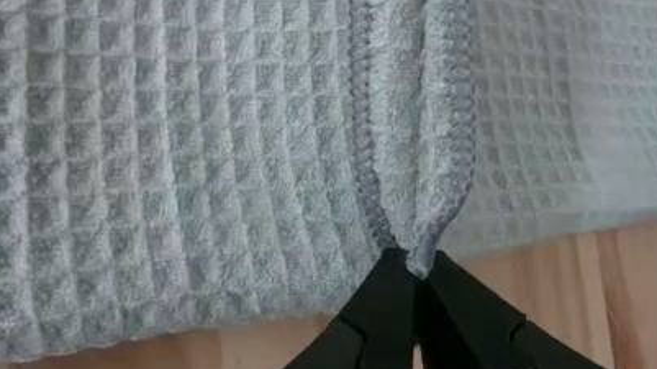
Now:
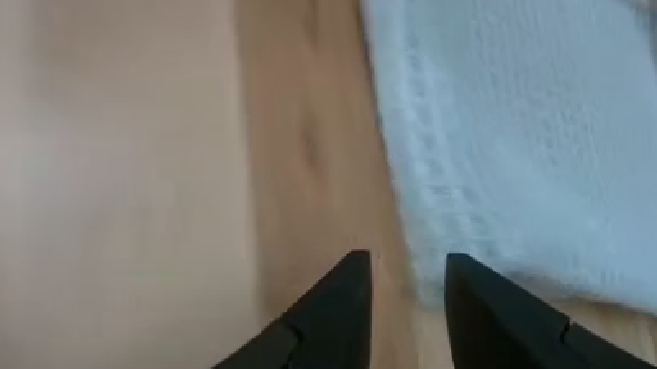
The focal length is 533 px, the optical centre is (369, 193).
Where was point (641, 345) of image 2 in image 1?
[577, 281]
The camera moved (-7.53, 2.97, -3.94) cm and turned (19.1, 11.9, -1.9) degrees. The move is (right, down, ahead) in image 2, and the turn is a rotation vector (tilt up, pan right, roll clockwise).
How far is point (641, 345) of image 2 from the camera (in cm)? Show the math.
Match in image 1: (577, 281)
Lens distortion: small
With the camera's turn undone = (577, 281) rotated by (-19.1, -11.9, 1.9) degrees = (467, 476)
Parallax in x = 467 - 641 = -174 px
Pixels from centre = 467 - 369 = 98 px
Depth = (focal length * move right - pixels from centre * move ahead) / parallax = (533 * (-7.53) - 98 * (-3.94)) / (-174) = (-4013.49 - (-386.12)) / (-174) = -3627.37 / (-174) = 20.8 cm
